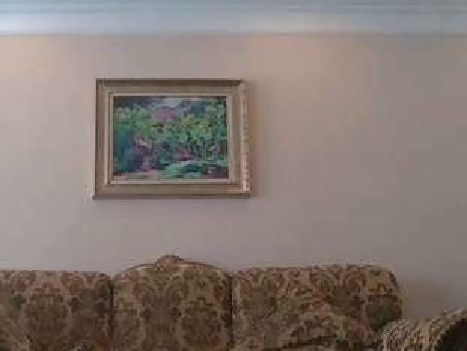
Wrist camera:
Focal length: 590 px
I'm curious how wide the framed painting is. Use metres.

0.74 m

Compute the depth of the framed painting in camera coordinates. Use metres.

2.89 m

